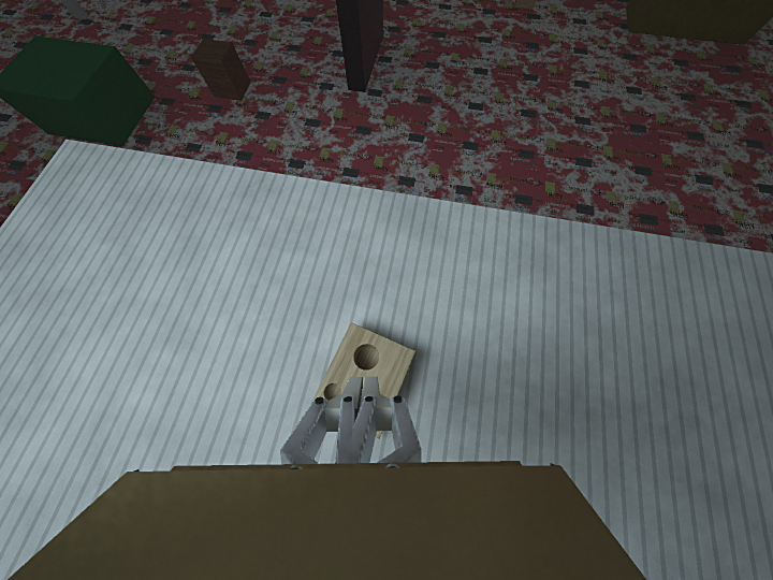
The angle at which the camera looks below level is 71°.
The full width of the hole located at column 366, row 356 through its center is 26 millimeters.
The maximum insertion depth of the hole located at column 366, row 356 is 25 millimeters.
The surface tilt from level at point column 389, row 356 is 0°.
